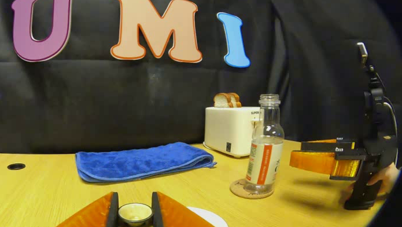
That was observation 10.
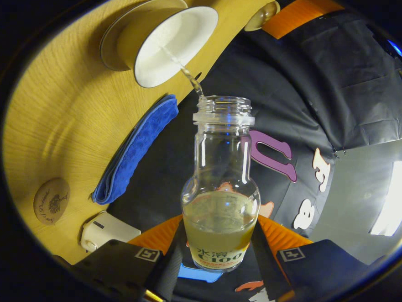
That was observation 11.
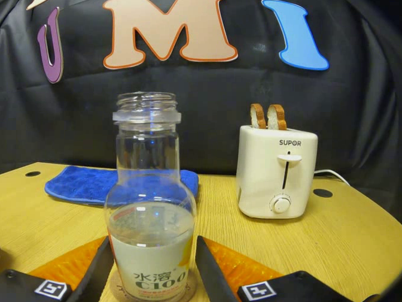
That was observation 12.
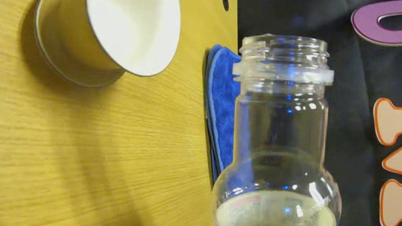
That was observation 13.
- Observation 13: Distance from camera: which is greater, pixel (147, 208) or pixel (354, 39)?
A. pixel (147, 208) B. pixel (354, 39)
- B
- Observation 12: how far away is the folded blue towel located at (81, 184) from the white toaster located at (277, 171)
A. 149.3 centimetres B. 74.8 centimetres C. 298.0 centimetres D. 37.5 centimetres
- D
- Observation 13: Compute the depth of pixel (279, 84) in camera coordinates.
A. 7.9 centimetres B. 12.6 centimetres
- A
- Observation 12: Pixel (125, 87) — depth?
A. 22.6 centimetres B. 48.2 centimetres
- B
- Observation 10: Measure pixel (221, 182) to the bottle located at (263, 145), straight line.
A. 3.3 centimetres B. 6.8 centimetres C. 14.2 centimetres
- C
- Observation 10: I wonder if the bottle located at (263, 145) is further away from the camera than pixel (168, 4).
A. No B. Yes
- A
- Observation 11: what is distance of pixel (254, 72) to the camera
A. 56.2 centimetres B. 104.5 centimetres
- A
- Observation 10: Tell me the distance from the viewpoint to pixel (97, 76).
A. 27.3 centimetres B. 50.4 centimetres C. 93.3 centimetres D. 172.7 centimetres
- B
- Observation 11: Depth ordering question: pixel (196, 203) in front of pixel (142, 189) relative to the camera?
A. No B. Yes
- B
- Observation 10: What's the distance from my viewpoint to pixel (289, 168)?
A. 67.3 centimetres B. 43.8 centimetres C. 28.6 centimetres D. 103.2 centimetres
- B
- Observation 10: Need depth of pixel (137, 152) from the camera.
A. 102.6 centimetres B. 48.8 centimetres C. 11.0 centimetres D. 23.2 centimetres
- B
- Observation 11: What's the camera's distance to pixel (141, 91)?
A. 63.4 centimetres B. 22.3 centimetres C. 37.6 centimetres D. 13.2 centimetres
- B
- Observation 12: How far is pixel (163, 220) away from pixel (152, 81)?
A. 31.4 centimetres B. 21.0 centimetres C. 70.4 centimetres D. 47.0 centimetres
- D
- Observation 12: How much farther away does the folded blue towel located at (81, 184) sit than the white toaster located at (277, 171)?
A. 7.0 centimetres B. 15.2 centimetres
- A
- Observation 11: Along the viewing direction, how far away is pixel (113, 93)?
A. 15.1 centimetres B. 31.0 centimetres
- A
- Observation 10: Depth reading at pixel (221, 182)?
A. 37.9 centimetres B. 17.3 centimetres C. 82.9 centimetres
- A
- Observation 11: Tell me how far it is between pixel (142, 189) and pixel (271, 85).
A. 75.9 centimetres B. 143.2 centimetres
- A
